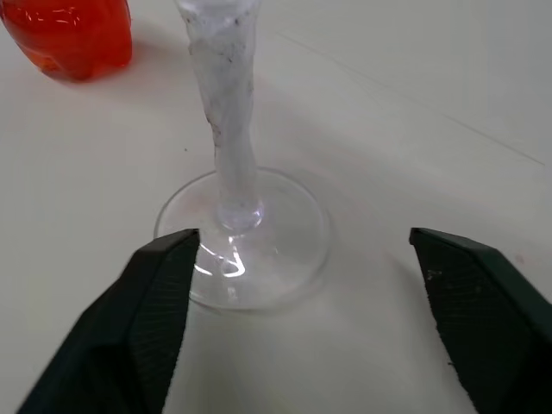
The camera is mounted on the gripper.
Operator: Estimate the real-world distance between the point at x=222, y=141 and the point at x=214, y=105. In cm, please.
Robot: That's roughly 1.2 centimetres.
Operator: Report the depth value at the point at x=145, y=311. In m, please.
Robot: Approximately 0.062 metres.
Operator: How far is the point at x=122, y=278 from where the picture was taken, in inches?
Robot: 2.6 inches from the camera.
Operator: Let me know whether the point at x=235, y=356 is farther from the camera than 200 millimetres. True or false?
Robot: false
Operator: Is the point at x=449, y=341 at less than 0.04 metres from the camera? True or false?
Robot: false
